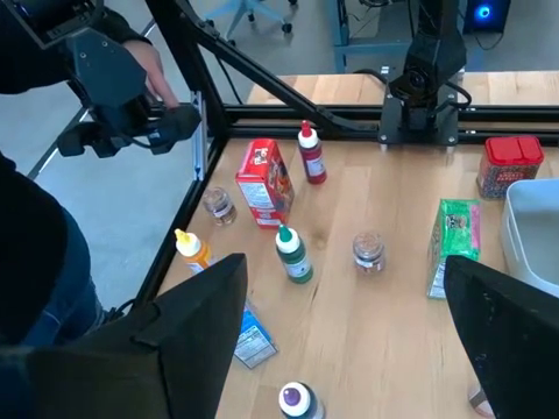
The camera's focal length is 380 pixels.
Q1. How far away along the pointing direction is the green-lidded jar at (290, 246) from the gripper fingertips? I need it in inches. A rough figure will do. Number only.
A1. 12

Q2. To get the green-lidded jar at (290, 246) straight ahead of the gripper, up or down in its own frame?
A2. down

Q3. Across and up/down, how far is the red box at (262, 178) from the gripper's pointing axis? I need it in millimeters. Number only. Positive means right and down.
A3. [-77, 81]

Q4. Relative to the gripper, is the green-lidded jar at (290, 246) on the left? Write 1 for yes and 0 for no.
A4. 1

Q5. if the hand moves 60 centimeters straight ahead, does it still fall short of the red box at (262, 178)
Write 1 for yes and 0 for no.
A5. 0

